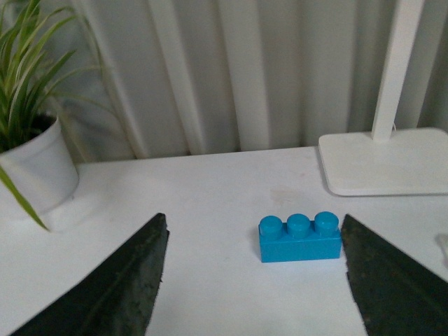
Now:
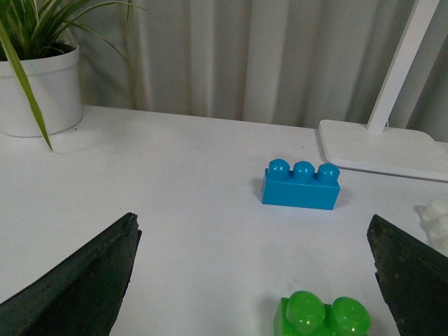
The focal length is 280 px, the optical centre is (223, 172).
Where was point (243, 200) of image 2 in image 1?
[242, 261]
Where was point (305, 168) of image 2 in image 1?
[299, 222]
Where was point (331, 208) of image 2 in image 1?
[337, 257]
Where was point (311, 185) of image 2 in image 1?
[309, 239]
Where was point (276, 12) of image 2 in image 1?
[248, 37]
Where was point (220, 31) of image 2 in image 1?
[196, 66]
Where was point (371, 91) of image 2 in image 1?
[370, 93]
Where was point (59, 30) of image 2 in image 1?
[36, 106]
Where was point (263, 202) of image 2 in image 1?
[262, 261]
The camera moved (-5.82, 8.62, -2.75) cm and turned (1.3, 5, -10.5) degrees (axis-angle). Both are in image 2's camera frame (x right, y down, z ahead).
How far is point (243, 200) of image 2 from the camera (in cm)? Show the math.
Match in image 1: (242, 261)
Lens distortion: small
With the camera's turn undone = (242, 261) rotated by (-1.3, -5, 10.5) degrees = (200, 268)
Disparity in y = 268 - 200 = 68 px
Pixels from centre = 268 - 172 = 96 px
Depth = (focal length * move down - pixels from centre * move ahead) / disparity = (280 * 8.62 - 96 * (-2.75)) / 68 = (2413.6 - (-264)) / 68 = 2677.6 / 68 = 39.4 cm
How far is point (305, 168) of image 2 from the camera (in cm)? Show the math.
Match in image 1: (299, 222)
Lens distortion: small
With the camera's turn undone = (299, 222) rotated by (-1.3, -5, 10.5) degrees = (263, 238)
Disparity in y = 238 - 168 = 70 px
Pixels from centre = 238 - 172 = 66 px
Depth = (focal length * move down - pixels from centre * move ahead) / disparity = (280 * 8.62 - 66 * (-2.75)) / 70 = (2413.6 - (-181.5)) / 70 = 2595.1 / 70 = 37.1 cm
